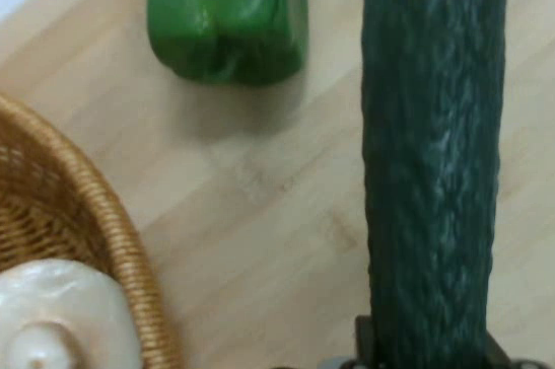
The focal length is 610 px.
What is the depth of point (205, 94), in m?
0.312
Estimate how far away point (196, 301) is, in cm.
30.4
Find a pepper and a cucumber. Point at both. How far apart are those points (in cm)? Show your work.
Pepper: pixel (227, 35), depth ≈ 25.5 cm
Cucumber: pixel (433, 200), depth ≈ 13.3 cm
Difference in the image plane ≈ 9.8 cm
Depth difference = 25.5 - 13.3 = 12.2 cm
Straight-line distance = √(difference in the image plane² + depth difference²) = √(9.8² + 12.2²) = 15.6 cm
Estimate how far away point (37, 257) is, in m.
0.313
